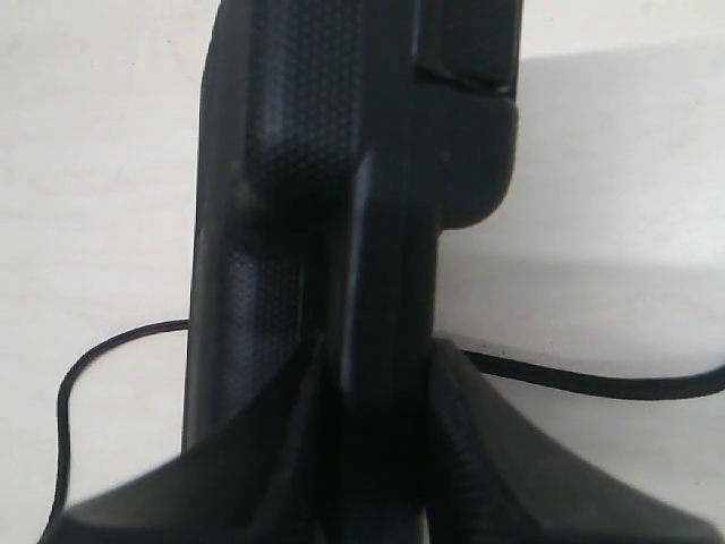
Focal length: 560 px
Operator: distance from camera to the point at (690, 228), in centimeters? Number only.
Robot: 23.1
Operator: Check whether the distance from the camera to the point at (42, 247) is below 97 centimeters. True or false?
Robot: True.
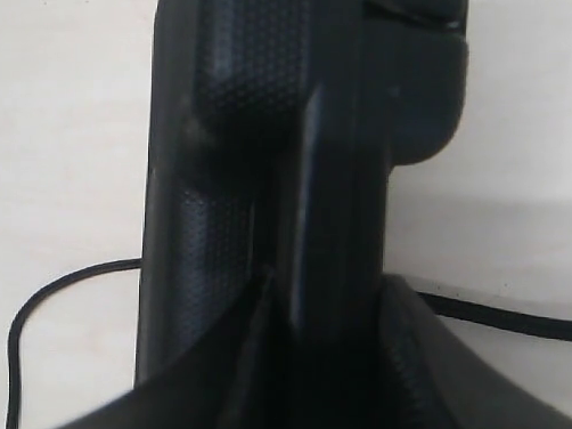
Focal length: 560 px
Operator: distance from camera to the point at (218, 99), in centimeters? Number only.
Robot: 9.8
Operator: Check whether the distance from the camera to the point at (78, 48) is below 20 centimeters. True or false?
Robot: False.
